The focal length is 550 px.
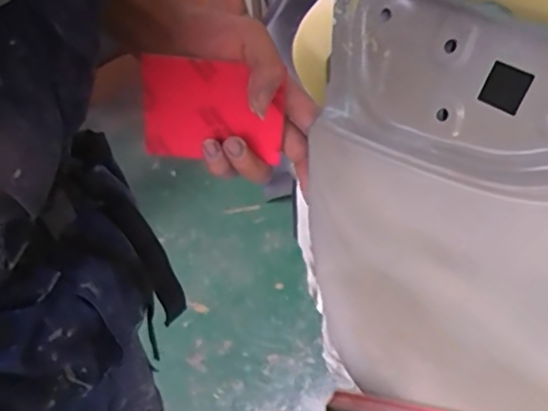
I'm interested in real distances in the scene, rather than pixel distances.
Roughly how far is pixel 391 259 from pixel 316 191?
7.6 centimetres

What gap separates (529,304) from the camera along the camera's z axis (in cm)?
27.3

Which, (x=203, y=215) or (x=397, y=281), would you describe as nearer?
(x=397, y=281)

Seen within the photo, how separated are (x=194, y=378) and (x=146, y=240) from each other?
0.943 metres

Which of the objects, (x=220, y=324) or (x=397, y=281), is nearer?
(x=397, y=281)

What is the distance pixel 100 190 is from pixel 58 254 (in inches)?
3.33

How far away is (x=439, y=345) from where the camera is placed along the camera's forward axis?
0.309m

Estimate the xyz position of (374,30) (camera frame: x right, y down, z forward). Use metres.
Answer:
(0.070, -0.121, 0.380)

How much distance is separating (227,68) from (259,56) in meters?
0.027

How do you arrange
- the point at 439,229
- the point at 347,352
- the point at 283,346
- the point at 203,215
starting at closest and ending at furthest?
the point at 439,229
the point at 347,352
the point at 283,346
the point at 203,215

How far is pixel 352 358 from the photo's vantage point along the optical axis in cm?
35.8

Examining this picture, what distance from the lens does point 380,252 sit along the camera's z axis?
33.4 centimetres

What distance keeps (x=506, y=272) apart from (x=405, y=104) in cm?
14.0

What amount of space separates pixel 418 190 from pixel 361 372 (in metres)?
0.123

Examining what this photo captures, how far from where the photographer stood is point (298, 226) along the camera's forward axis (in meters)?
0.918

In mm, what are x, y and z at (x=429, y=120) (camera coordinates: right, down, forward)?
(102, -55, 360)

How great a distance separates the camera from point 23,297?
41.2 centimetres

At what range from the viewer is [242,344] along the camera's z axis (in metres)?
1.454

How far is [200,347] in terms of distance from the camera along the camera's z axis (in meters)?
1.451

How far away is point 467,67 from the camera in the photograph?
1.118ft

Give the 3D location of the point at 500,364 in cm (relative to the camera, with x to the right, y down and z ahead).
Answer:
(11.7, 8.3, 28.4)

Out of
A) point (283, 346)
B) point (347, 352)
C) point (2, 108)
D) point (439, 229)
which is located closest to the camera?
point (2, 108)

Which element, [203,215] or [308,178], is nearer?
[308,178]
